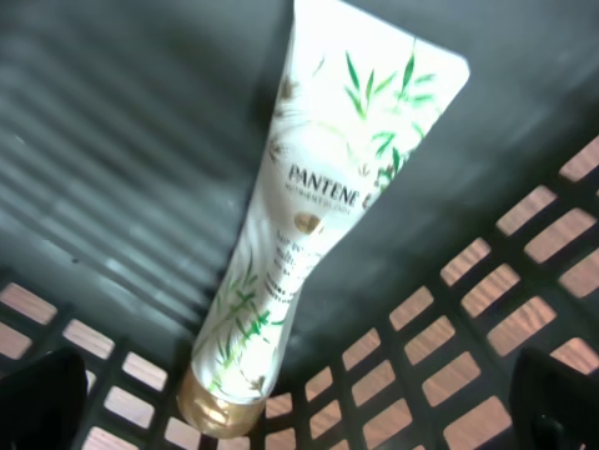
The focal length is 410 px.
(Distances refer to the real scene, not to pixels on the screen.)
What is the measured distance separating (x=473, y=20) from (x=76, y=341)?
24.9cm

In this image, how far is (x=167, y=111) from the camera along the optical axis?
0.639 feet

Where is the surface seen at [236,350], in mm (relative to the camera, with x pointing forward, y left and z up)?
(192, 30, -60)

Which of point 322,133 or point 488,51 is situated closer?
point 322,133

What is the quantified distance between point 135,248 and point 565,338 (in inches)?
8.09

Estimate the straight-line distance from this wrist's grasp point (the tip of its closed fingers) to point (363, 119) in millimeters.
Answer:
106

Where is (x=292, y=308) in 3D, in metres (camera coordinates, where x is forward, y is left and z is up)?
(0.188, 0.003, -0.038)

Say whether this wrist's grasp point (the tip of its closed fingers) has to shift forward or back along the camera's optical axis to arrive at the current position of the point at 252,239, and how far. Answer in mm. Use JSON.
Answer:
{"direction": "forward", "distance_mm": 99}

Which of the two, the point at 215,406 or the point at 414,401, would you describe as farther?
the point at 215,406

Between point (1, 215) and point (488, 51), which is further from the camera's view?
point (1, 215)

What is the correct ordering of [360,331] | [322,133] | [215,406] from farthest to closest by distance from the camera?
[360,331] → [215,406] → [322,133]

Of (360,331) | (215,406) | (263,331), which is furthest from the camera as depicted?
(360,331)

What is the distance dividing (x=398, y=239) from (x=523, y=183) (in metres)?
0.067

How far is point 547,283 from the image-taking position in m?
0.165

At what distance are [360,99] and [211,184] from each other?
0.090 metres

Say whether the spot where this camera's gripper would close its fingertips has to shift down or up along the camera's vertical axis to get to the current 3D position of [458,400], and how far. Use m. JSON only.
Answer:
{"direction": "down", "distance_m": 0.038}

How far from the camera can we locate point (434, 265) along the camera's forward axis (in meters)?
0.217

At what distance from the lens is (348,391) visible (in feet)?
0.703

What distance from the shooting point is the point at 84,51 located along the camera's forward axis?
18.2 cm

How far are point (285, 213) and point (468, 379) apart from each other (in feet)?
0.336

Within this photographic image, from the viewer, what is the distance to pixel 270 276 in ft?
0.598

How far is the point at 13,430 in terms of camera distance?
0.071 m

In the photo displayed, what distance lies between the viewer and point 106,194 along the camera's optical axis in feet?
0.693

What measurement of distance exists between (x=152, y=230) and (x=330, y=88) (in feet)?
0.405

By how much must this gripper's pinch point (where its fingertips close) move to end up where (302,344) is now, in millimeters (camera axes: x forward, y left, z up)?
(155, -5, -40)

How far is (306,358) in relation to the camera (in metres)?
0.250

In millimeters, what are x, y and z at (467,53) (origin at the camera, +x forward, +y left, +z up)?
(186, -77, 78)
